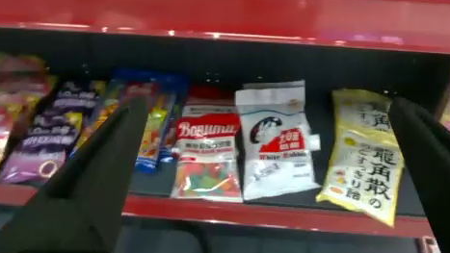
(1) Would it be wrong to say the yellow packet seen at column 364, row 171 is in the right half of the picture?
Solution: No
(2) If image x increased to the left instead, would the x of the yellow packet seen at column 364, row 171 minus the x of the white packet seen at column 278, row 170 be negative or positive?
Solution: Negative
